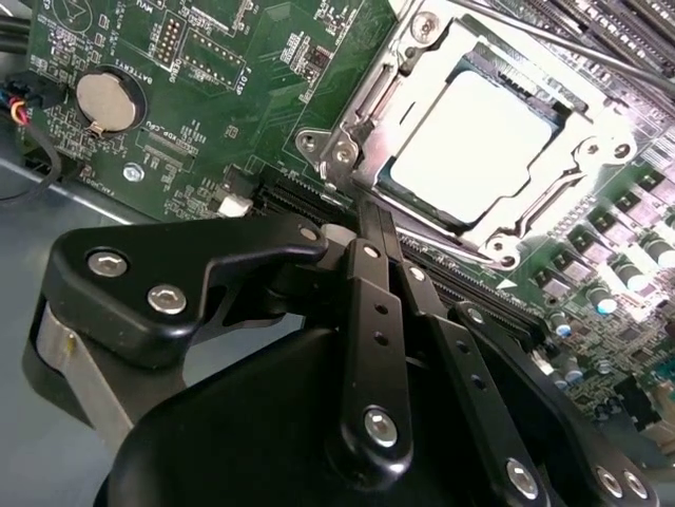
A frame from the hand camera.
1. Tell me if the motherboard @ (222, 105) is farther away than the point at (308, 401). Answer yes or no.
yes
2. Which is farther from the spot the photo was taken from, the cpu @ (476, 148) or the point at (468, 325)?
The cpu @ (476, 148) is more distant.
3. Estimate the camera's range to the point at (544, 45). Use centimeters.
Roughly 12.6 cm from the viewpoint.
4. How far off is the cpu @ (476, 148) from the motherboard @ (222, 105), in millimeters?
It comes to 88 mm.
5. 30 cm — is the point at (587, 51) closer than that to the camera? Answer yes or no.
yes
